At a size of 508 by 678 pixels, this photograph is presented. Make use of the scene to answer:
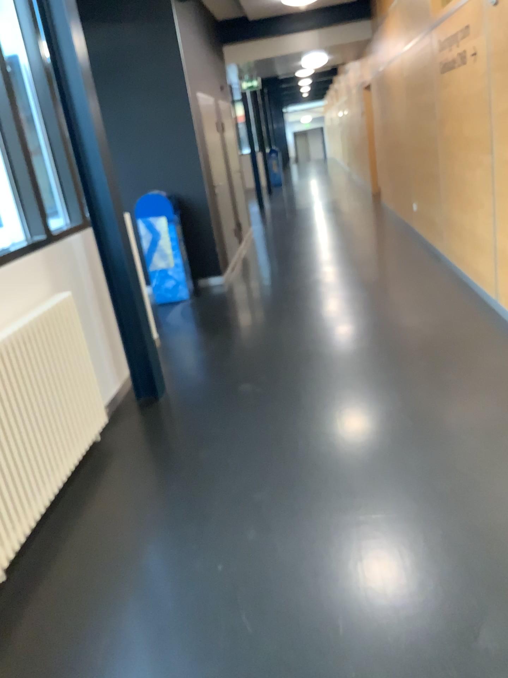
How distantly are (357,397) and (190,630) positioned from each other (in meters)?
1.65

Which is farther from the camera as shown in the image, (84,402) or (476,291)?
(476,291)

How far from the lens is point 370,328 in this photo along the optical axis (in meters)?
4.15

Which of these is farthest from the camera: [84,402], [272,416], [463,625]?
[272,416]

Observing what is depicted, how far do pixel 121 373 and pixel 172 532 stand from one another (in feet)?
5.07

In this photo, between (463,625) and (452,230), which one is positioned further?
(452,230)

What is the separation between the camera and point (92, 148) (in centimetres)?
310

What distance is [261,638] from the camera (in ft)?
5.68

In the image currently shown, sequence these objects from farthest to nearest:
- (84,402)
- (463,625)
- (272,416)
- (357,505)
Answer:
(272,416), (84,402), (357,505), (463,625)

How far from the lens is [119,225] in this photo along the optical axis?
3.31 m

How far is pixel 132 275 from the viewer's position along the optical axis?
339 cm

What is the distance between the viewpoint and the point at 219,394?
3.49 m

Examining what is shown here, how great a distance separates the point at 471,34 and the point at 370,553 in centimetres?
350

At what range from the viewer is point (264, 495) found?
2412 mm

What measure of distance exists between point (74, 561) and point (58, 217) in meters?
2.04

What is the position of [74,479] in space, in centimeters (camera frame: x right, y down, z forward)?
(-88, 72, 280)

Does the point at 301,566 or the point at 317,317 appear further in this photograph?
the point at 317,317

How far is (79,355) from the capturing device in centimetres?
289

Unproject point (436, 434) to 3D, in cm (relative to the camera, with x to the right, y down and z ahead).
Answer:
(85, 47, 264)

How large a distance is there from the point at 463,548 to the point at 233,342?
264cm

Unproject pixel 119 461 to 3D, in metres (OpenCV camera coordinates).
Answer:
(-0.68, 0.65, 2.89)

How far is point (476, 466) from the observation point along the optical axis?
236 cm

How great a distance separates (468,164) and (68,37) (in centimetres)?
282
